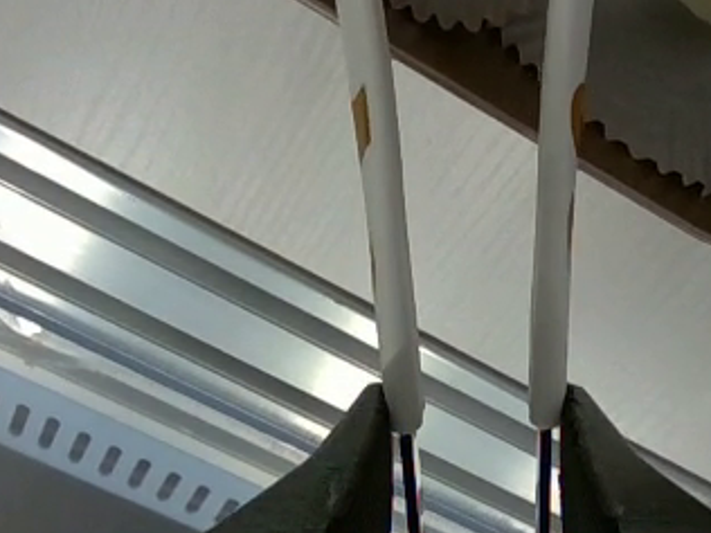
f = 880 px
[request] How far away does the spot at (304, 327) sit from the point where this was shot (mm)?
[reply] 264 millimetres
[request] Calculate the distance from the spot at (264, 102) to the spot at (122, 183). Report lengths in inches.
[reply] 2.0 inches
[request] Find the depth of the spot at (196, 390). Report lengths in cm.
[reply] 28.7 centimetres
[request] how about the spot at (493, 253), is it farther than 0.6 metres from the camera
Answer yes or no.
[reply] No
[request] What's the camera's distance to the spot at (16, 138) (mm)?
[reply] 247 millimetres
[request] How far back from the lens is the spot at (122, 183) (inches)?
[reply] 9.8 inches
